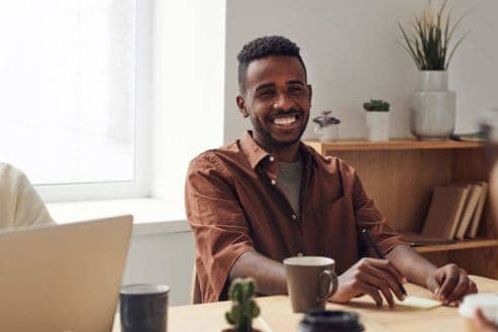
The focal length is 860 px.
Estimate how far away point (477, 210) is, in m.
3.61
